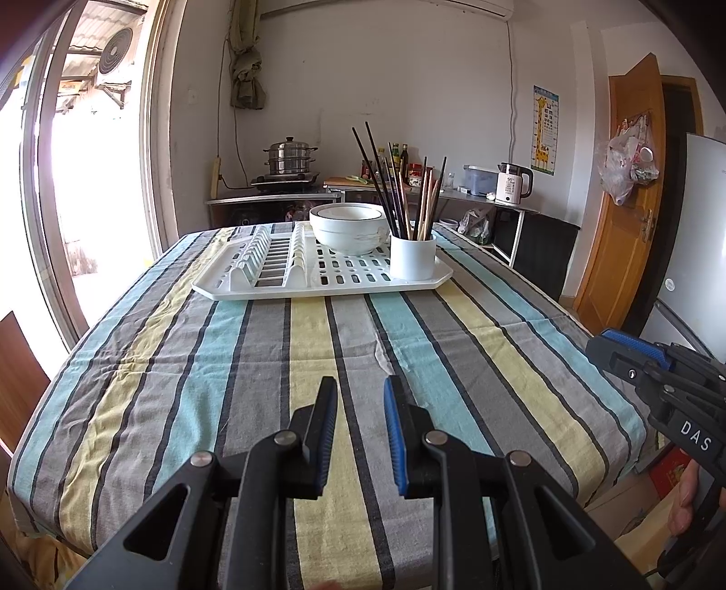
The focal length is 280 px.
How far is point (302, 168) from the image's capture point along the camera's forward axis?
4.523 feet

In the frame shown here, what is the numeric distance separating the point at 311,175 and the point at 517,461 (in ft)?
4.954

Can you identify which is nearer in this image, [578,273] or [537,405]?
[537,405]

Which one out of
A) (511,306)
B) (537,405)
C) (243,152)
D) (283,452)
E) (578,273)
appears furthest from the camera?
(578,273)

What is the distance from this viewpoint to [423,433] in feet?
0.258

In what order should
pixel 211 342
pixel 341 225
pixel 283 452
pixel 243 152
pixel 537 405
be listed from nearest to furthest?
pixel 283 452
pixel 537 405
pixel 211 342
pixel 341 225
pixel 243 152

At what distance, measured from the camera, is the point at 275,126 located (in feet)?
4.817

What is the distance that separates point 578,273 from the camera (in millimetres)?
1698

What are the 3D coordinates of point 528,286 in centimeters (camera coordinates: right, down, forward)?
(31.1, -4.7, 44.1)

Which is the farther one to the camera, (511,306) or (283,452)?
(511,306)

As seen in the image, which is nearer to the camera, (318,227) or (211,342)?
(211,342)

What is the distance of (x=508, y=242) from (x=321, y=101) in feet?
4.966

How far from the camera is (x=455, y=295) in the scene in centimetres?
39.3

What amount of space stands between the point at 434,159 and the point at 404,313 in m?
1.637

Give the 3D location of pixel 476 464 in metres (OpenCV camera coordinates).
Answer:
(0.034, 0.043, 0.066)

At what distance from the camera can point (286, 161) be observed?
1.320 metres

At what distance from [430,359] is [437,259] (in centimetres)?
24.0

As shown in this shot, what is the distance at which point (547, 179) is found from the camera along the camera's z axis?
61.44 inches

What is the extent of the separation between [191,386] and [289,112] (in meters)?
1.835

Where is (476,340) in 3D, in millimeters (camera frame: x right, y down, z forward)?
(135, 32, 299)

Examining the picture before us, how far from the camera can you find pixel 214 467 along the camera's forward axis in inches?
2.50

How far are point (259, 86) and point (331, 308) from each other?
6.052ft

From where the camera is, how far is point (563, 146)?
1.403 metres
